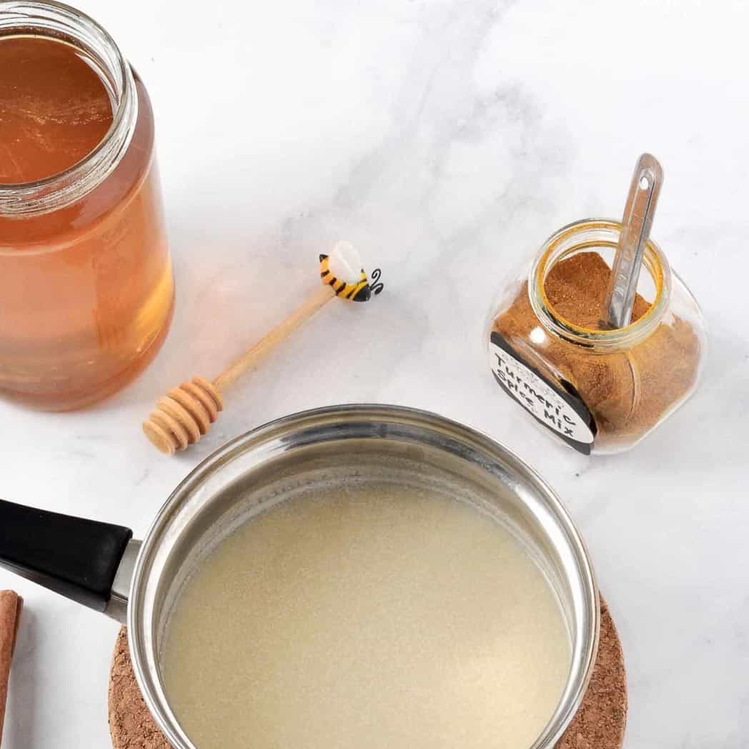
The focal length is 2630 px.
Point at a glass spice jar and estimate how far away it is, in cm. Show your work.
Pixel: (589, 354)
Edges: (532, 262), (660, 422)
Size in the image = sqrt((660 - 532)**2 + (422 - 262)**2) = 205 px
Real size ~ 7.7 cm
Depth = focal length * real size / size in the image = 2630 * 7.7 / 205 = 98.8 cm
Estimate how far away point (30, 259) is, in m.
0.944
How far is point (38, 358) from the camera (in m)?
1.000
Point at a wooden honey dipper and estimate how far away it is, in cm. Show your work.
Pixel: (207, 394)
Edges: (152, 444), (361, 264)
Size in the image = sqrt((361 - 152)**2 + (444 - 264)**2) = 276 px
Real size ~ 10.6 cm
Depth = focal length * real size / size in the image = 2630 * 10.6 / 276 = 101.0 cm
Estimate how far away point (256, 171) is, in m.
1.073
